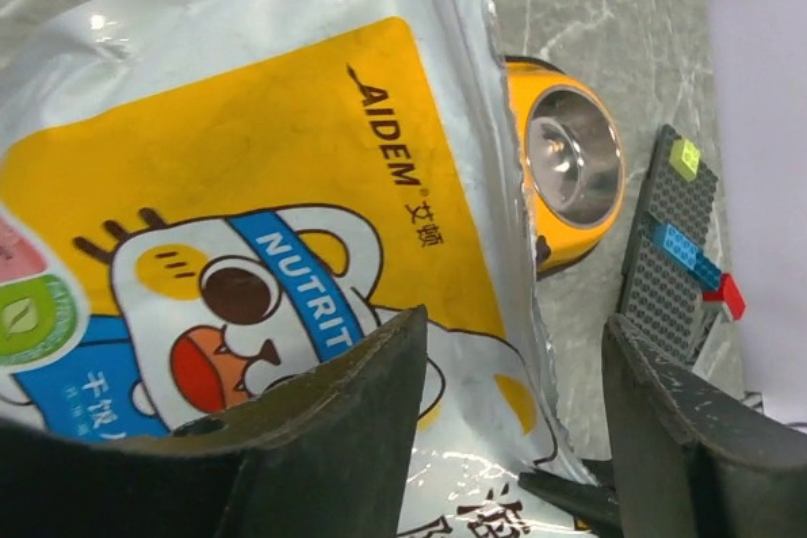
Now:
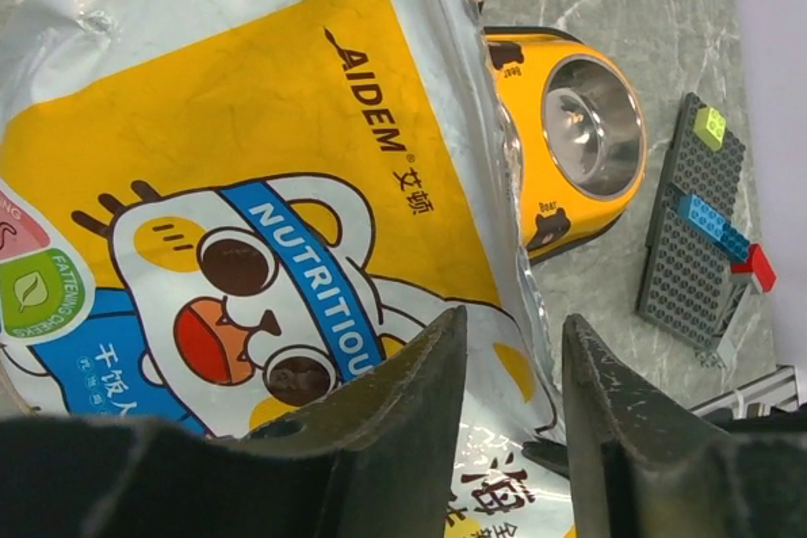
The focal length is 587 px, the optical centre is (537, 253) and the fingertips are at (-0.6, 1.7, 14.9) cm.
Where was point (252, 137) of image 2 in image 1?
[266, 168]
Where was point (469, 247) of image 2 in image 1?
[477, 280]
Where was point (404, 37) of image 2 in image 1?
[425, 76]
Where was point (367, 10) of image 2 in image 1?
[391, 49]
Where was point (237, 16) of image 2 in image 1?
[262, 51]
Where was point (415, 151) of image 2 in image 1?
[429, 185]
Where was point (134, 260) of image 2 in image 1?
[133, 288]
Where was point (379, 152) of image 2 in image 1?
[393, 186]
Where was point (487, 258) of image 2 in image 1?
[495, 291]
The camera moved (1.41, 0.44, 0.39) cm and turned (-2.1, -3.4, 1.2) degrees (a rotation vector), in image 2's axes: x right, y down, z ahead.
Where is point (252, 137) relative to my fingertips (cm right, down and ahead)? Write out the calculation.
Match in image 1: (266, 168)
Lens distortion: small
With the camera's turn undone = (266, 168) rotated by (2.1, 3.4, -1.2) degrees = (304, 154)
Disparity in x = 304 - 252 = 52 px
Pixels from centre = 304 - 537 = -233 px
Depth = (focal length * move right - pixels from centre * move ahead) / disparity = (587 * 1.41 - (-233) * 0.39) / 52 = (827.67 - (-90.87)) / 52 = 918.54 / 52 = 17.7 cm
Right of the camera = (x - centre x) * depth / focal length = (252 - 537) * 17.7 / 587 = -8.6 cm
Down from the camera = (y - centre y) * depth / focal length = (137 - 253) * 17.7 / 587 = -3.5 cm
Offset = (right, down, depth) - fingertips = (-8.6, -3.5, 17.7) - (-0.6, 1.7, 14.9) = (-8.0, -5.2, 2.8) cm
Between the fingers? no
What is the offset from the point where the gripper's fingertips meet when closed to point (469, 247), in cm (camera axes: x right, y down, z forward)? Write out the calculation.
Match in image 1: (477, 280)
Lens distortion: small
With the camera's turn undone = (477, 280) rotated by (2.1, 3.4, -1.2) degrees = (512, 259)
Disparity in x = 512 - 469 = 43 px
Pixels from centre = 512 - 537 = -25 px
Depth = (focal length * move right - pixels from centre * move ahead) / disparity = (587 * 1.41 - (-25) * 0.39) / 43 = (827.67 - (-9.75)) / 43 = 837.42 / 43 = 19.5 cm
Right of the camera = (x - centre x) * depth / focal length = (469 - 537) * 19.5 / 587 = -2.3 cm
Down from the camera = (y - centre y) * depth / focal length = (247 - 253) * 19.5 / 587 = -0.2 cm
Offset = (right, down, depth) - fingertips = (-2.3, -0.2, 19.5) - (-0.6, 1.7, 14.9) = (-1.7, -1.9, 4.6) cm
Between the fingers? no
